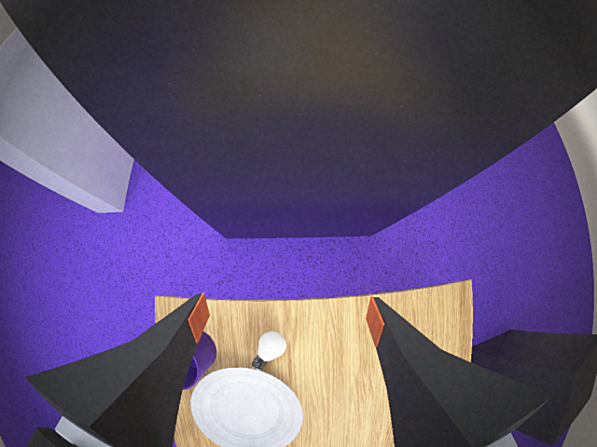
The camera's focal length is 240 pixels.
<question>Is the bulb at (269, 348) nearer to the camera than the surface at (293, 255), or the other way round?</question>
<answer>The bulb at (269, 348)</answer>
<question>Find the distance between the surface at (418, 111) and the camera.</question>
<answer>Roughly 28.4 cm</answer>
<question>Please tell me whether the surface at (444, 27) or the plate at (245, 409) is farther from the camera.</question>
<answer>The plate at (245, 409)</answer>
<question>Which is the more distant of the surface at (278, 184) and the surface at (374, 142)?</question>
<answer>The surface at (278, 184)</answer>
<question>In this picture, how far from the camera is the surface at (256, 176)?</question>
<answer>Roughly 49.6 cm</answer>
